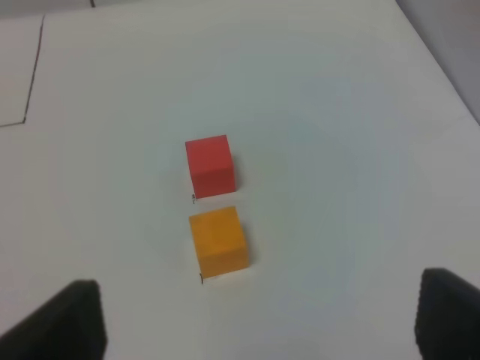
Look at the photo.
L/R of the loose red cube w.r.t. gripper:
left
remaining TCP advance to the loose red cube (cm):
29.1
